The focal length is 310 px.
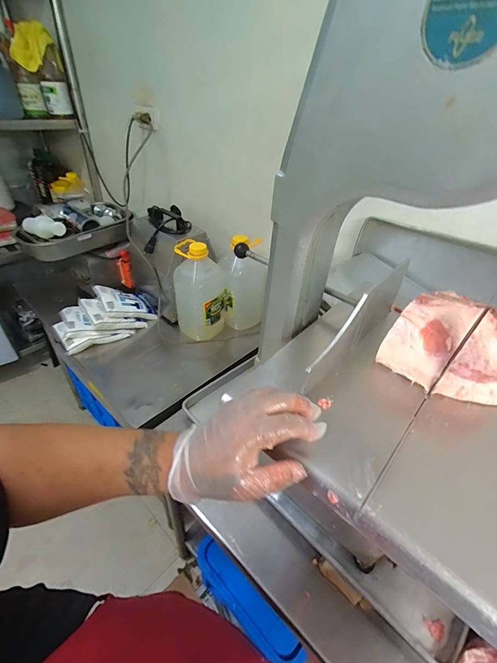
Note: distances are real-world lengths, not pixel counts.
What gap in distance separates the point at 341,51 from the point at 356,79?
2.7cm

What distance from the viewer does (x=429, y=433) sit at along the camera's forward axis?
363 mm

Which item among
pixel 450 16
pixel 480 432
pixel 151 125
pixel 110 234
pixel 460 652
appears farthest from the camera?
pixel 151 125

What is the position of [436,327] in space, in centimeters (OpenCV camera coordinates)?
(23.5, -0.4, 38.7)

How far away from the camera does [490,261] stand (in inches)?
24.54

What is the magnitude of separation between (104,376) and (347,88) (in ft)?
3.438

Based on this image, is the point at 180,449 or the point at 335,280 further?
the point at 335,280

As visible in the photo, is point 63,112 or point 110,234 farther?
point 63,112

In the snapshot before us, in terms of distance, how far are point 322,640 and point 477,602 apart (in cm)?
38.0

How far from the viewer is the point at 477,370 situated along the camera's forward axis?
37.1 centimetres

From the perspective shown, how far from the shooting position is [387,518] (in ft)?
0.949

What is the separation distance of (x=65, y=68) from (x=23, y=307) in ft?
3.872

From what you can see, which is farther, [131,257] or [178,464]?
[131,257]

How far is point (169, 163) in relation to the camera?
3.739 feet

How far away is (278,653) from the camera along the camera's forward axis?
2.510ft

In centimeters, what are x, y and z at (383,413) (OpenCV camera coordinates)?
(16.6, 10.1, 38.0)

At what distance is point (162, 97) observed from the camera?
111.9cm

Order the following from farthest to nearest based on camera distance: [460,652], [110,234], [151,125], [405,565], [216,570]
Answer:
[151,125], [110,234], [216,570], [460,652], [405,565]

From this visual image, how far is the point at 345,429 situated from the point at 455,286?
52.1 centimetres

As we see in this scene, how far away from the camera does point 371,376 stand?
0.428 metres

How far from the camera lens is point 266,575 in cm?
56.3

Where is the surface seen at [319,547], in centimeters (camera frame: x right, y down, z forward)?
(13.1, 39.7, 57.1)

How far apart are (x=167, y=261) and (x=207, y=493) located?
0.857m
